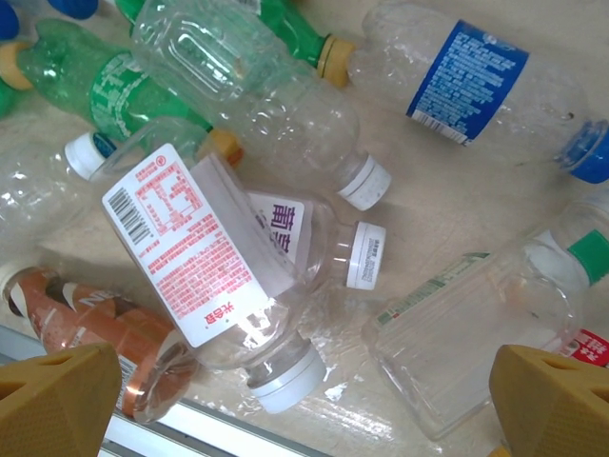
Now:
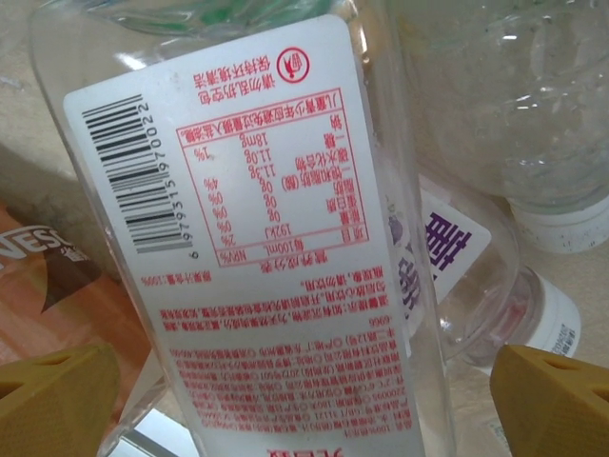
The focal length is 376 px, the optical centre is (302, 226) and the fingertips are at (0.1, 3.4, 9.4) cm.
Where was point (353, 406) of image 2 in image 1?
[224, 276]
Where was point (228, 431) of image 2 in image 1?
[187, 315]
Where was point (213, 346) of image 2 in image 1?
[168, 271]
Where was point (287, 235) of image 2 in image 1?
[177, 214]
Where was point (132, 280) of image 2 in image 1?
[132, 257]
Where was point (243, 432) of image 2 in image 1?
[192, 312]
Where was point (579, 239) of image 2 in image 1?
[369, 195]
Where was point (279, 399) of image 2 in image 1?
[197, 285]
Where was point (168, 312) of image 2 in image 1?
[150, 265]
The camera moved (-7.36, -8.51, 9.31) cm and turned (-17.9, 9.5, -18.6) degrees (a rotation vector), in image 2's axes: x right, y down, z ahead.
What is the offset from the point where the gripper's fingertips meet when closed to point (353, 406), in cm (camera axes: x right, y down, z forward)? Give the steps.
In image 1: (224, 276)
Lens distortion: small
Without the rotation = (224, 276) rotated by (17.9, -9.5, 18.6) degrees = (161, 118)
Disparity in y = 118 - 406 = -288 px
Pixels from centre = 118 - 226 = -108 px
Depth = (focal length × move down - pixels from centre × move ahead) / disparity = (376 × (-8.51) - (-108) × 9.31) / (-288) = (-3199.76 - (-1005.48)) / (-288) = -2194.28 / (-288) = 7.6 cm
Right of the camera = (x - centre x) × depth / focal length = (353 - 302) × 7.6 / 376 = 1.0 cm
Down from the camera = (y - centre y) × depth / focal length = (406 - 226) × 7.6 / 376 = 3.6 cm
From the fingertips = (right, down, depth) - fingertips = (1.0, 3.6, 7.6) - (0.1, 3.4, 9.4) = (0.9, 0.2, -1.8) cm
Would the fingertips close on that exact spot? yes
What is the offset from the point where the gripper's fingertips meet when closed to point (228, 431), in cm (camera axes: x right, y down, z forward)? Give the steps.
In image 1: (187, 315)
Lens distortion: small
Without the rotation = (187, 315) rotated by (17.9, -9.5, 18.6) degrees = (112, 145)
Disparity in y = 145 - 431 = -286 px
Pixels from centre = 145 - 226 = -81 px
Depth = (focal length × move down - pixels from centre × move ahead) / disparity = (376 × (-8.51) - (-81) × 9.31) / (-286) = (-3199.76 - (-754.11)) / (-286) = -2445.65 / (-286) = 8.6 cm
Right of the camera = (x - centre x) × depth / focal length = (228 - 302) × 8.6 / 376 = -1.7 cm
Down from the camera = (y - centre y) × depth / focal length = (431 - 226) × 8.6 / 376 = 4.7 cm
From the fingertips = (right, down, depth) - fingertips = (-1.7, 4.7, 8.6) - (0.1, 3.4, 9.4) = (-1.8, 1.3, -0.8) cm
Would the fingertips close on that exact spot? yes
